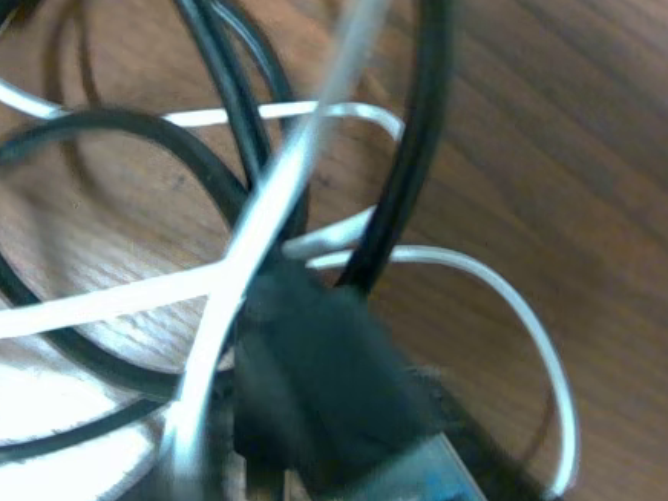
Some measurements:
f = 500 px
Q: Give an estimate of the distance between pixel (114, 415) and pixel (448, 293). I need it in centimeters. Format: JSON
A: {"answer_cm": 9.4}
Q: Judge whether pixel (405, 432) lies more than 4.1cm away from the camera. Format: JSON
A: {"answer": true}
Q: what depth is pixel (114, 415) at
I need it in centimeters. Format: JSON
A: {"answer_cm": 12.5}
Q: Need depth of pixel (72, 422) from the camera. I need it in centimeters. Format: JSON
A: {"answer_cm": 12.4}
